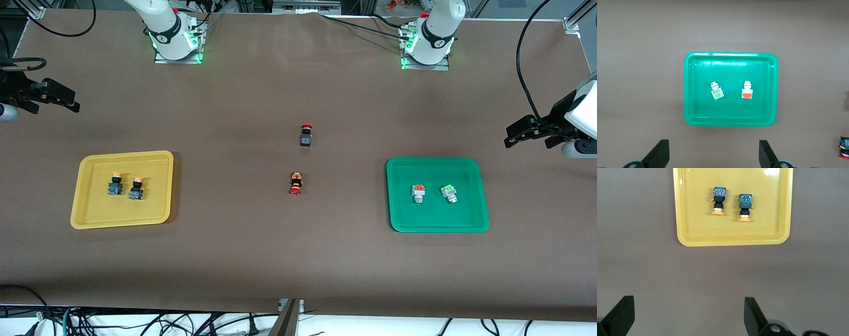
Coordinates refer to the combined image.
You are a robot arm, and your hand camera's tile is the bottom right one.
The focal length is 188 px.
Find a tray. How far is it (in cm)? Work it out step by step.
Location: (687, 233)
Endpoints: (675, 200), (791, 197)
Apparent size = √((791 - 675)² + (200 - 197)²) = 116 px
Actual size ≈ 33.2 cm
Depth = focal length × actual size / apparent size = 188 × 33.2 / 116 = 53.8 cm
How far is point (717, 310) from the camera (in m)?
0.636
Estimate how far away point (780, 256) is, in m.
0.590
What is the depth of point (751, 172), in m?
0.545
